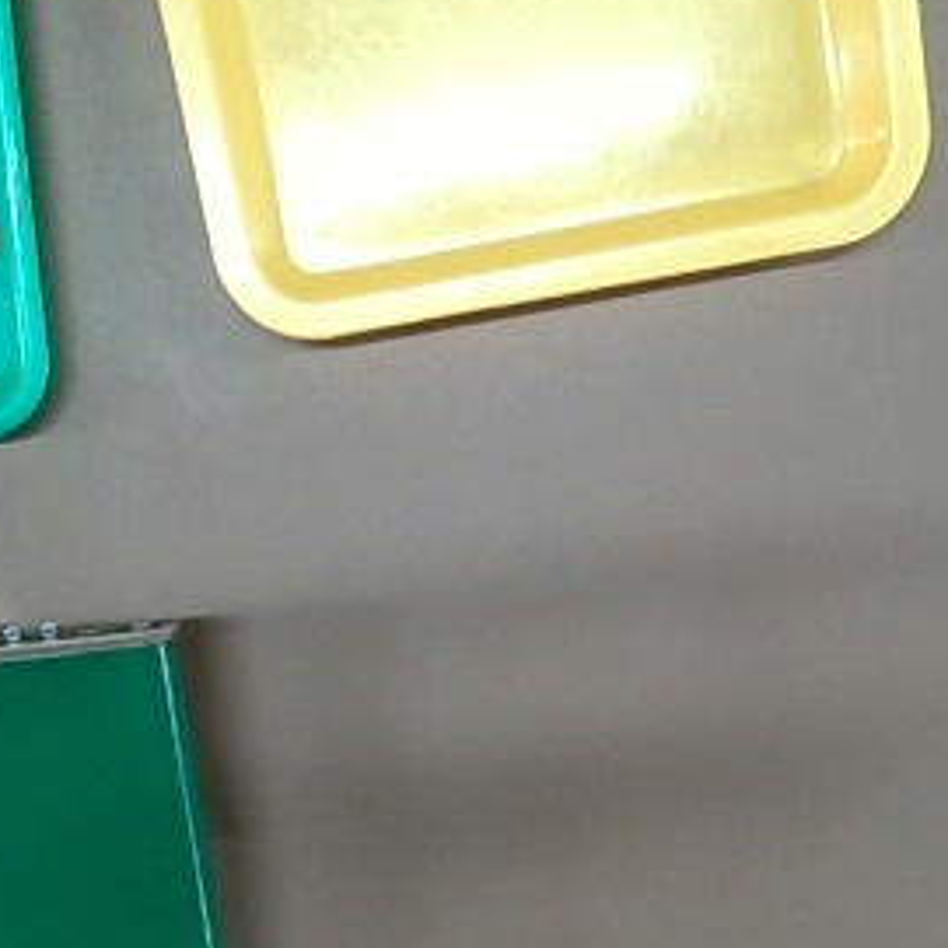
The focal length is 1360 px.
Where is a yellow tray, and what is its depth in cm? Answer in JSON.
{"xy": [508, 54], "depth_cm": 50.7}
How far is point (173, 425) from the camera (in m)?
0.539
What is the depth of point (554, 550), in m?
0.547
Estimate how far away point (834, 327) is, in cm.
52.7
